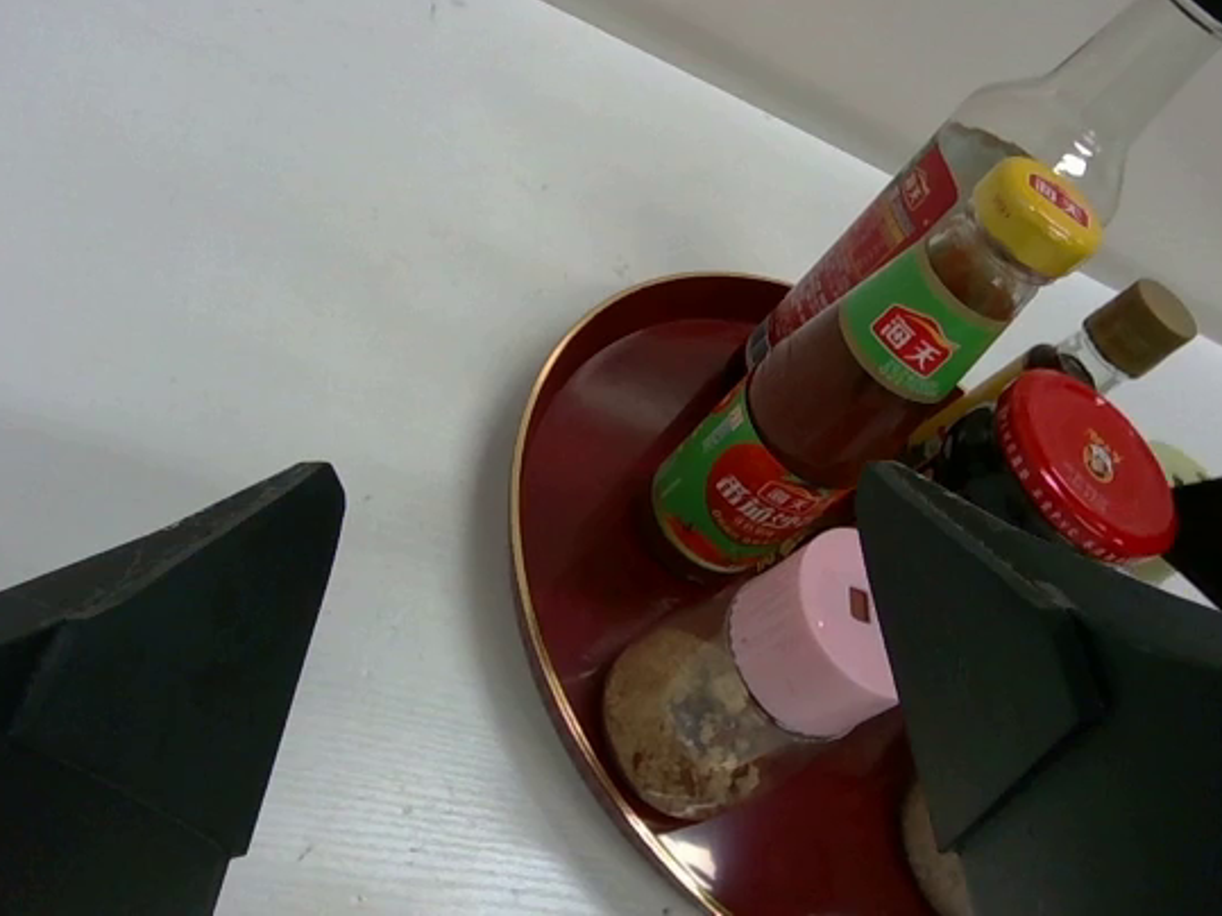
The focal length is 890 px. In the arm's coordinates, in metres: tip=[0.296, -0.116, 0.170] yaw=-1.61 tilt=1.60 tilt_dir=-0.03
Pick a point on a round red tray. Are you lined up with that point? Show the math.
Round red tray: pixel (626, 384)
Going straight down, the gripper lands at: (352, 760)
Offset right in the image ≈ 0.084 m
Offset up in the image ≈ 0.168 m
Image right, in the arm's axes = (cos(yaw), sin(yaw)) = (cos(-1.61), sin(-1.61)) = (-0.039, -0.999)
Image up, in the arm's axes = (-sin(yaw), cos(yaw)) = (0.999, -0.039)
Move = offset right × image right + offset up × image up = 0.084 × (-0.039, -0.999) + 0.168 × (0.999, -0.039) = (0.165, -0.090) m
New position = tip + move = (0.296, -0.116) + (0.165, -0.090) = (0.461, -0.206) m
Distance to move = √(0.165² + (-0.090)²) = 0.188 m
Lined up (within 0.02 m)? 0.188 ≥ 0.02, so no
